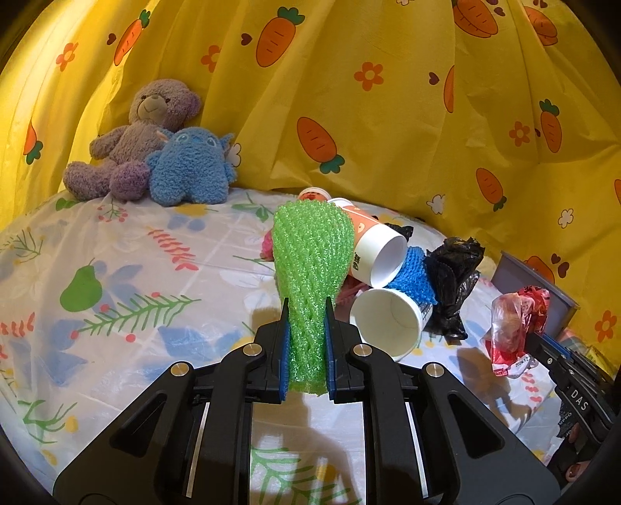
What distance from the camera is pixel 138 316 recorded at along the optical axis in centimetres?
17.0

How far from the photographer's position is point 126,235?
270 mm

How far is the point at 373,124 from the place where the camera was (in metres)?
0.51

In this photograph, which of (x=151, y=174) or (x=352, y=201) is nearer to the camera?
(x=151, y=174)

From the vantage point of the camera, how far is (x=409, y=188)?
54.8cm

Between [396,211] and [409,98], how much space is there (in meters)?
0.30

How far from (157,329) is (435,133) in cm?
61.0

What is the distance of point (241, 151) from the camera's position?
1.579 feet

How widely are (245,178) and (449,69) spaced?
1.832ft

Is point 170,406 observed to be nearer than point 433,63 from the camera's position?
Yes

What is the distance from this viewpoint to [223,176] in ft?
1.48

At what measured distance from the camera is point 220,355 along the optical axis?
0.17m

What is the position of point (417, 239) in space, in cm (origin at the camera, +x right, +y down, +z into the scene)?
(24.6, -1.8, 49.0)

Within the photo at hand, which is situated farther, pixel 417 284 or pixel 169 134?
pixel 169 134

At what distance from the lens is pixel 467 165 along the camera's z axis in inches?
22.10

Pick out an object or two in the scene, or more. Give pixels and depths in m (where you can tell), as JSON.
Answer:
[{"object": "table", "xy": [116, 310], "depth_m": 0.165}, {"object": "green net", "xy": [310, 264]}, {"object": "plush toys", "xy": [155, 155], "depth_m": 0.384}]

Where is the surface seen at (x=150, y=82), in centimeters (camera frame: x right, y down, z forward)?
(-42.2, -44.3, 41.0)

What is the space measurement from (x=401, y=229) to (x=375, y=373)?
0.35 meters
